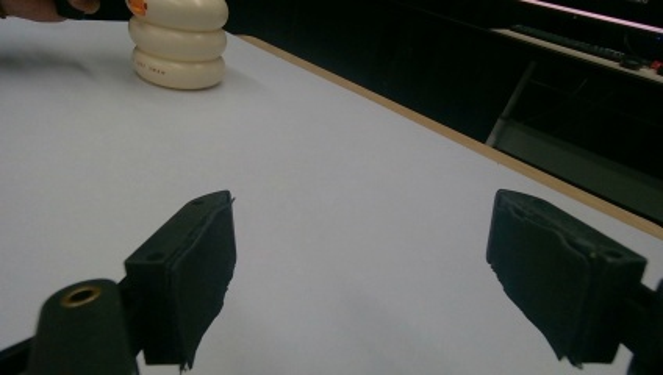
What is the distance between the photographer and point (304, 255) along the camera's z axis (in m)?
0.223

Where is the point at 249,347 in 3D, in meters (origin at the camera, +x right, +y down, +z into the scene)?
(-0.040, 0.078, 0.165)

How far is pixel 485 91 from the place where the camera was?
1577 mm

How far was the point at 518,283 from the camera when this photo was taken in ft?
0.275

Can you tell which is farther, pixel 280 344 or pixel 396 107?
pixel 396 107

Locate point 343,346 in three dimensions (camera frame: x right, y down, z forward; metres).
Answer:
(0.006, 0.083, 0.177)

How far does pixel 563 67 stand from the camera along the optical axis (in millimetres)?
958

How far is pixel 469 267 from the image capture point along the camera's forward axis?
0.811 ft

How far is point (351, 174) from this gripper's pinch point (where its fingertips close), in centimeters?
20.7

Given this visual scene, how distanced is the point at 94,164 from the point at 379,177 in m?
0.234

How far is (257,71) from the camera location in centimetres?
50.0

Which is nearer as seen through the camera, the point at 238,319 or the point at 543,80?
the point at 238,319

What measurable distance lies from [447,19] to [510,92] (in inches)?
24.24

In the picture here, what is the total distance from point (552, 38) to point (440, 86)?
0.521 m

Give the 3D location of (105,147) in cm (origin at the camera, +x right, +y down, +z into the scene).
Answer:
(-18.0, -3.2, 27.0)

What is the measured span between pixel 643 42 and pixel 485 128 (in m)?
0.614

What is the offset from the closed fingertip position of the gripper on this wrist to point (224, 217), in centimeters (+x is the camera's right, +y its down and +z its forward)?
(-3.7, 0.2, -2.2)

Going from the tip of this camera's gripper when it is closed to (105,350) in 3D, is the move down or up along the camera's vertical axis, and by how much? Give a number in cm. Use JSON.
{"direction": "down", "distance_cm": 1.7}

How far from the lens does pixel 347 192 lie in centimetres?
29.4

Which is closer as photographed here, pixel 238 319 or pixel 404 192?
pixel 238 319

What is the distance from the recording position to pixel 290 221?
24.7 centimetres

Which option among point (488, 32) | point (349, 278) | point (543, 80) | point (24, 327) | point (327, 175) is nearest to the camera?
point (24, 327)

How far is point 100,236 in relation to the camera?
0.199m

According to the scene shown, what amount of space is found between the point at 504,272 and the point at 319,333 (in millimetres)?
118

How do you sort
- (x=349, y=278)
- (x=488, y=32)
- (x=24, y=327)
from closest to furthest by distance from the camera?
(x=24, y=327) < (x=349, y=278) < (x=488, y=32)

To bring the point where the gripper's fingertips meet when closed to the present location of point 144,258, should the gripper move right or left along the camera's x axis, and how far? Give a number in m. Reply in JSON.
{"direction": "left", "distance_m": 0.044}

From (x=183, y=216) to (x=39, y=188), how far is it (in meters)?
0.205
